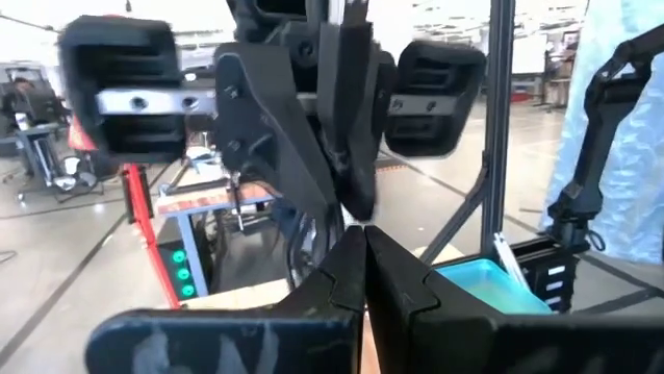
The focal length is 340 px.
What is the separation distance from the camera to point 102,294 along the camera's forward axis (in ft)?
8.375

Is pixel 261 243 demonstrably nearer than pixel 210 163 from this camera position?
No

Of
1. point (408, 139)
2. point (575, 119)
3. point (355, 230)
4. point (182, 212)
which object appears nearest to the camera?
point (355, 230)

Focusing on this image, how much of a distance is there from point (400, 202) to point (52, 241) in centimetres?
374.8

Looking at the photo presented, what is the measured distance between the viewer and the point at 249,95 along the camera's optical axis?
140mm

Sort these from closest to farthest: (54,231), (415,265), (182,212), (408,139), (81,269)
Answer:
(415,265), (408,139), (182,212), (81,269), (54,231)

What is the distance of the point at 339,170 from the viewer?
0.119 meters

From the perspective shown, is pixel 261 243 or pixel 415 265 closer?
pixel 415 265

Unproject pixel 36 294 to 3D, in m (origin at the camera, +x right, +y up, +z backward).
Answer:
(-2.336, -0.849, -2.650)

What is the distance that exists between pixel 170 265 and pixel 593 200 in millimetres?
2079

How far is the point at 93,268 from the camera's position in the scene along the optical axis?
2.970m

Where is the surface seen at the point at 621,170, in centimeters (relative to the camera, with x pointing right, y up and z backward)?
(181.2, 10.4, -207.1)

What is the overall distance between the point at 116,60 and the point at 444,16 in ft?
13.275

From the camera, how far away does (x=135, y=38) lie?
0.133 m

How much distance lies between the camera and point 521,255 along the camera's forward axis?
0.827m

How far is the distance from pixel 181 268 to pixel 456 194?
9.177 feet

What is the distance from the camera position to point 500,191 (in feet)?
2.337

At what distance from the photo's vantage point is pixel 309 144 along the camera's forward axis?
0.120 metres

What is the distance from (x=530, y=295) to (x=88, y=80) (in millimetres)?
700

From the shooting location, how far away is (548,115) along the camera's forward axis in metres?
5.159

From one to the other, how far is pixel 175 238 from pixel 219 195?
579mm

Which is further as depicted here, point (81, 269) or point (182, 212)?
point (81, 269)

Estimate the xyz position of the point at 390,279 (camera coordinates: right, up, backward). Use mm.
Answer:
(13, -20, -71)
